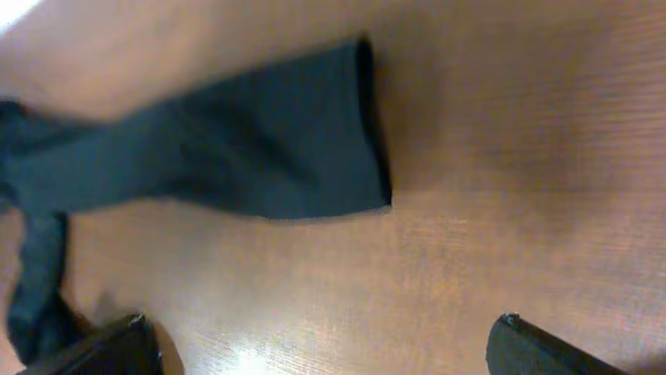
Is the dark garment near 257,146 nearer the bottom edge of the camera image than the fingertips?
No.
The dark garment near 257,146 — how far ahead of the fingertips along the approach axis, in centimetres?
14.6 cm.
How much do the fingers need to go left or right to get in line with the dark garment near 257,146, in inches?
1.5 in left.
